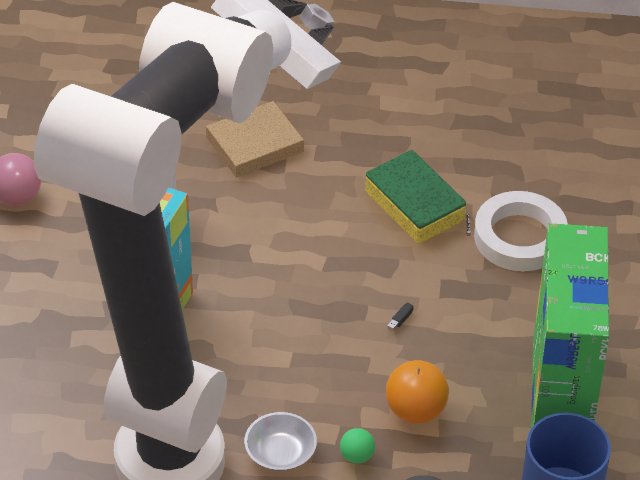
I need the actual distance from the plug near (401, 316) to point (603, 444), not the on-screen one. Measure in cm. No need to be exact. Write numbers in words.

Thirty-three centimetres.

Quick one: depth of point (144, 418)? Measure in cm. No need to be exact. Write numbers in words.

Two hundred thirty-one centimetres.

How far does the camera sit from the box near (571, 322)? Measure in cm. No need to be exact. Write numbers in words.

Two hundred thirty-one centimetres.

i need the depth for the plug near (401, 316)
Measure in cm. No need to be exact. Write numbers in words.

Two hundred fifty-eight centimetres.

